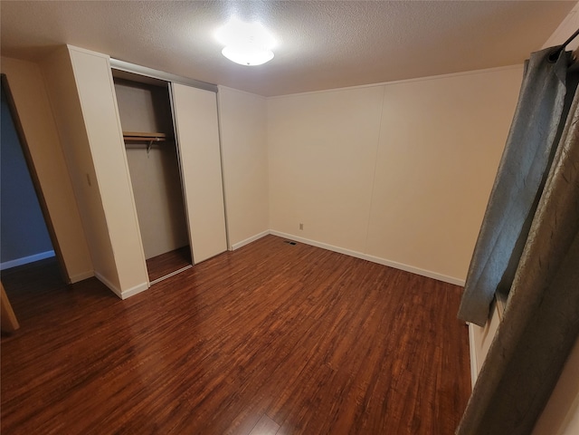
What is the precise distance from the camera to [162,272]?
9.50ft

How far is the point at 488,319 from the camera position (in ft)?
5.12

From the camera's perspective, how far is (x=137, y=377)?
62.5 inches

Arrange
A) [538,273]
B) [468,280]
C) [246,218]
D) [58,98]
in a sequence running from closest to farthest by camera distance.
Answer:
[538,273] < [468,280] < [58,98] < [246,218]

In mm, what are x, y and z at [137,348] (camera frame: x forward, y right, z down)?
(1813, -1195, 1025)

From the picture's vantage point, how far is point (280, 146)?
3.67 meters

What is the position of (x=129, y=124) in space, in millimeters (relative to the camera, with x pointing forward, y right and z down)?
(2770, -1912, -1110)

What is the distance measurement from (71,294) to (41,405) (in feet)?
4.43

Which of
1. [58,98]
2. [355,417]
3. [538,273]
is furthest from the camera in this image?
[58,98]

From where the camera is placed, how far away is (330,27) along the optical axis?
146 cm

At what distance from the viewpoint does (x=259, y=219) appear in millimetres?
3975

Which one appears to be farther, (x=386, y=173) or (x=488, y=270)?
(x=386, y=173)

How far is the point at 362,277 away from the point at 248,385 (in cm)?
179

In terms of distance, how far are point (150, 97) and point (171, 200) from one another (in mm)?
1341

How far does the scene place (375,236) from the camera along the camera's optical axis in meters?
3.14

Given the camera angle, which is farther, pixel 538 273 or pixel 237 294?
pixel 237 294

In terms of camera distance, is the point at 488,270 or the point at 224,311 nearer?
the point at 488,270

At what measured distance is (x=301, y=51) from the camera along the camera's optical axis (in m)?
1.82

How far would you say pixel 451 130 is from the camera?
242 centimetres

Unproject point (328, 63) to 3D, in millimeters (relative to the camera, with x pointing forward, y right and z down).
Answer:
(2100, 357, -1392)

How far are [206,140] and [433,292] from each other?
3.19 metres

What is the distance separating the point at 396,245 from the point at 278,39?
2589 mm

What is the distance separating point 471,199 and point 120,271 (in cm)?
371
